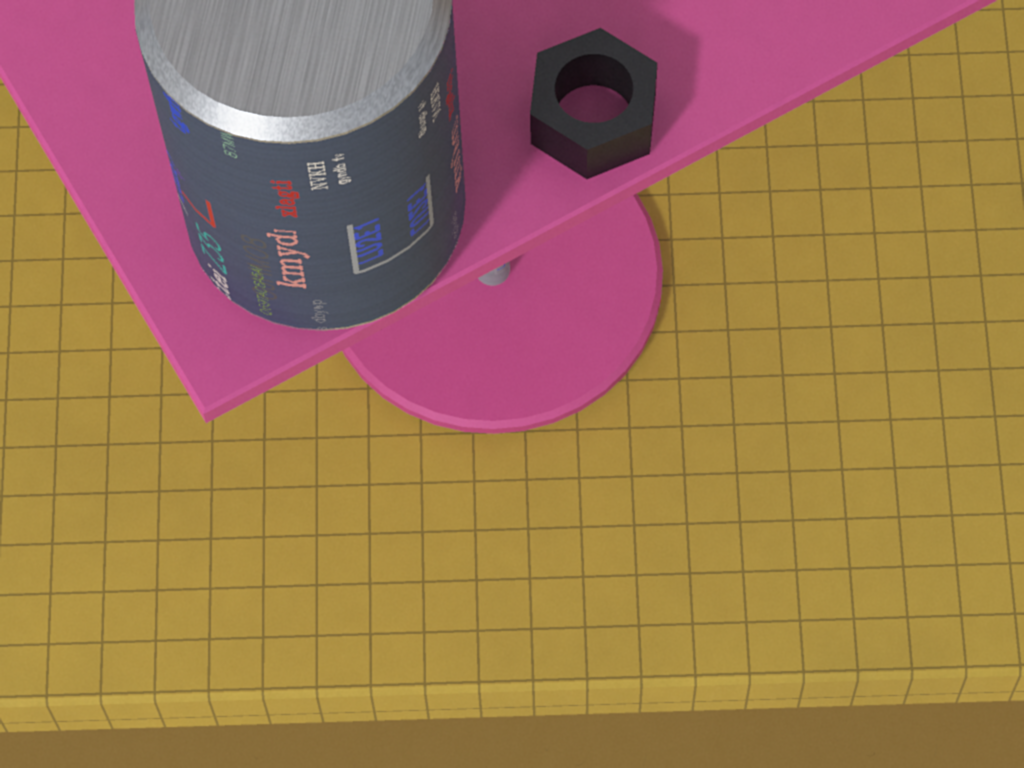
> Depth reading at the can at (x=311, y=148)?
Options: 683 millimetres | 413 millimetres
683 millimetres
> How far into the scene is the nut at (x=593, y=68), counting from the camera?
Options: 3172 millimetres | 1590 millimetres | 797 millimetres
797 millimetres
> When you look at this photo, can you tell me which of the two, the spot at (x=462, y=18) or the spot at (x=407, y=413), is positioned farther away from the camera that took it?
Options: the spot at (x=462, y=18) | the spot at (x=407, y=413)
the spot at (x=407, y=413)
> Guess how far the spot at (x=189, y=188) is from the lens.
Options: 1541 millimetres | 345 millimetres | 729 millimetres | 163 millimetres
729 millimetres
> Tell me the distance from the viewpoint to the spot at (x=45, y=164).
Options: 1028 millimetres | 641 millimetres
1028 millimetres
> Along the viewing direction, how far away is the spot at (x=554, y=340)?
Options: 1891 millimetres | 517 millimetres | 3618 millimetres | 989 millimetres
989 millimetres
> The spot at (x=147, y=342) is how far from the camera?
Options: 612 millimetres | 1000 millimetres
1000 millimetres
